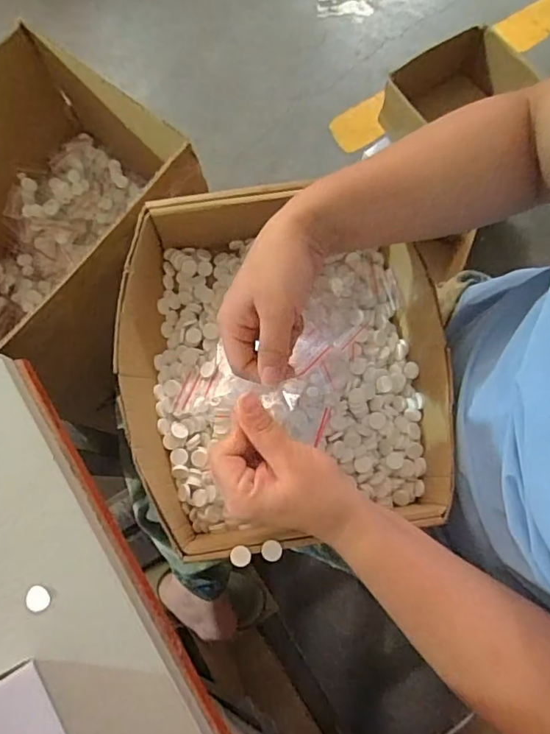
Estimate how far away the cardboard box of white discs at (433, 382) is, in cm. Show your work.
Opposite edges: (258, 187), (258, 547)
Real span ≈ 30.2 cm
Span in pixels = 547 − 187 = 360 px
Focal length ≈ 530 px
Distance = focal length × real span / span in pixels = 530 × 30.2 / 360 = 44.5 cm
